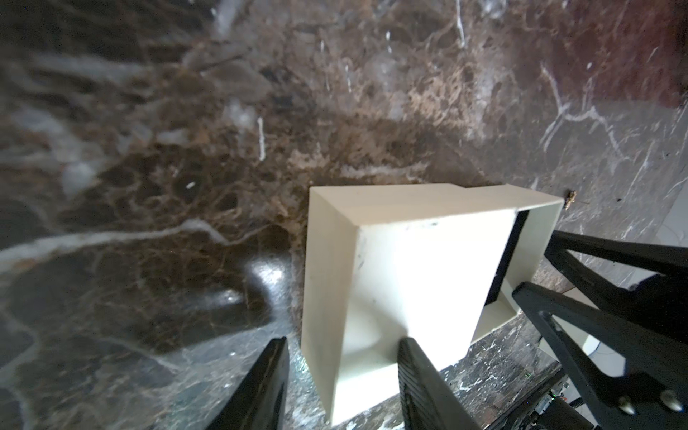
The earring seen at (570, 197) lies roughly 9.4 inches from the fingertips.
